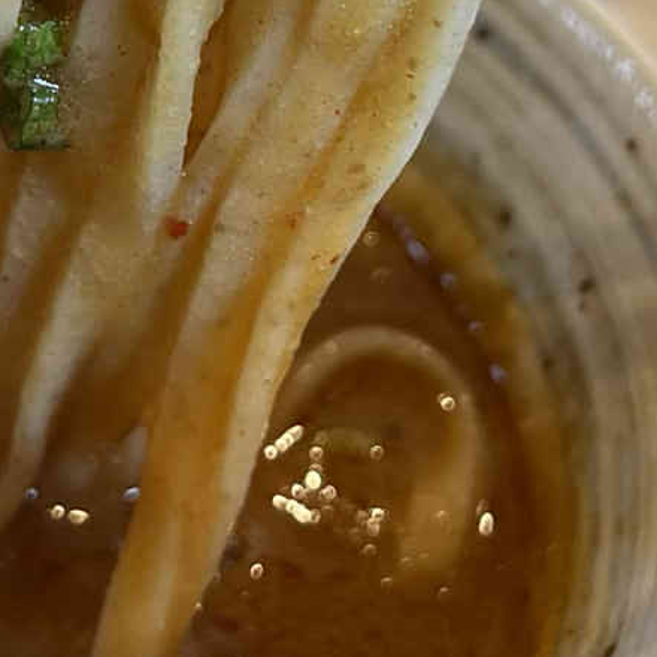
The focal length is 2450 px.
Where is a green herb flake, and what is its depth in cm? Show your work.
Position in the image: (30, 87)
Endpoints: (29, 150), (33, 18)
Span in the image = √((33 - 29)² + (150 - 18)²) = 132 px
Real span ≈ 1.1 cm
Distance from the camera = focal length × real span / span in the image = 2450 × 1.1 / 132 = 20.4 cm
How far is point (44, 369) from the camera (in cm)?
21.5
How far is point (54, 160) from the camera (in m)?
0.20
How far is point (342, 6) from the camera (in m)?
0.18
